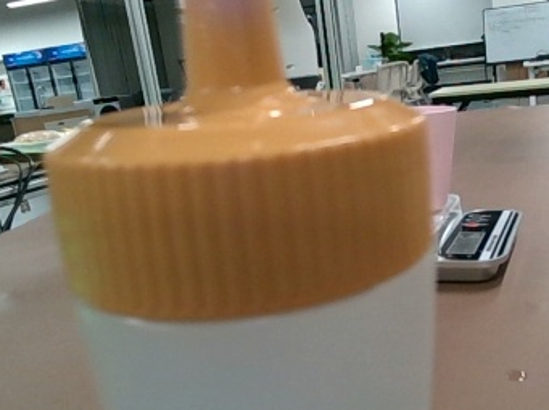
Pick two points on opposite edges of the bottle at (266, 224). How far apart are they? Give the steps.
Actual size: about 5.0 cm
Opposite edges: (60, 239), (428, 214)
Size in pixels = sqrt((428 - 60)^2 + (239 - 214)^2) = 369 px
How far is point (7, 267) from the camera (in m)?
0.64
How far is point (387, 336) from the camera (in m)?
0.09
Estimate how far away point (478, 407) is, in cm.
29.9
